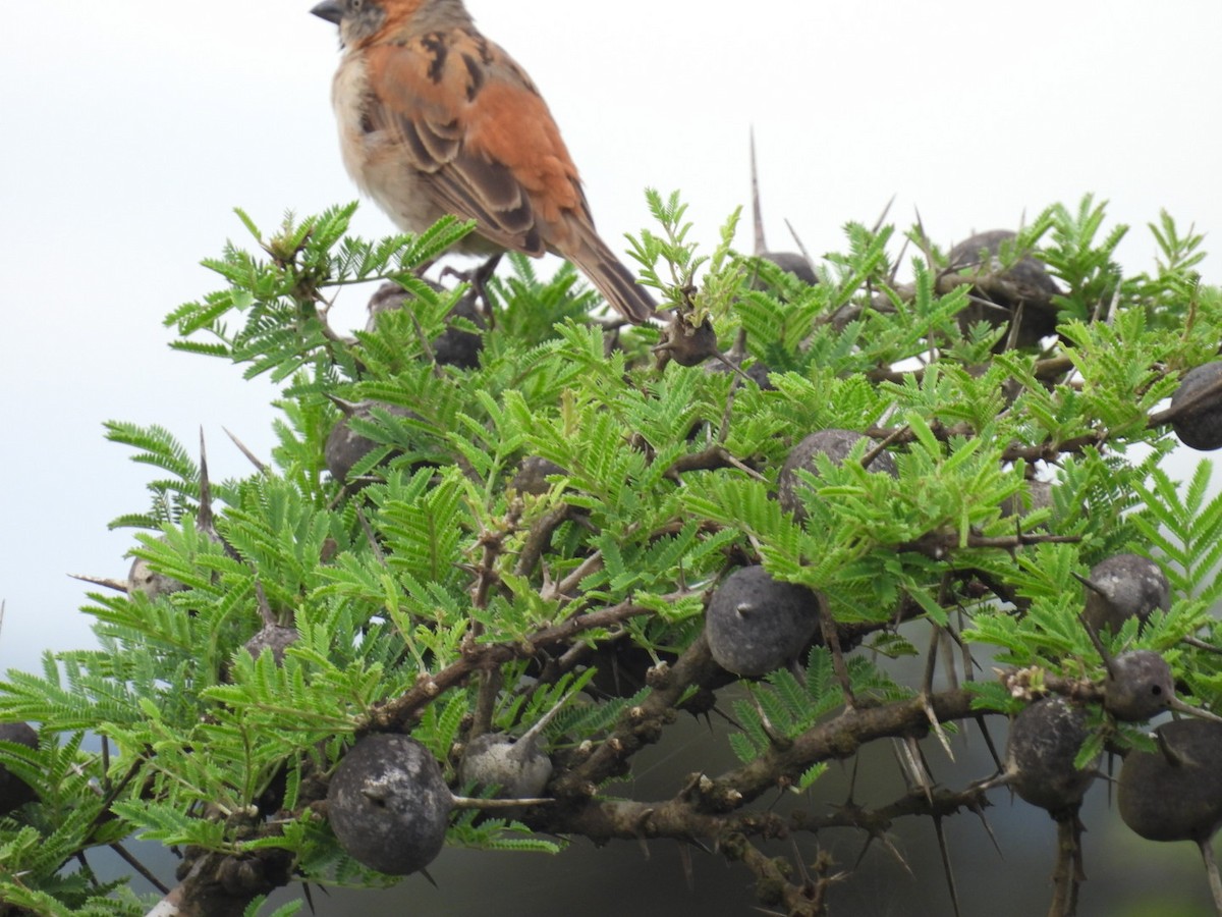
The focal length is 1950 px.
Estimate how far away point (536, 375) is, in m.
0.627
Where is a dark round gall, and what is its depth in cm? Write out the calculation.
Position in the image: (390, 803)
Endpoints: (375, 734), (403, 874)
Apparent size = sqrt((403 - 375)^2 + (874 - 734)^2) = 143 px
Actual size ≈ 3.9 cm
Depth = focal length * actual size / apparent size = 1950 * 3.9 / 143 = 53.2 cm
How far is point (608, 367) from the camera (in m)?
0.584
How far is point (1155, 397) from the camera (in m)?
0.564
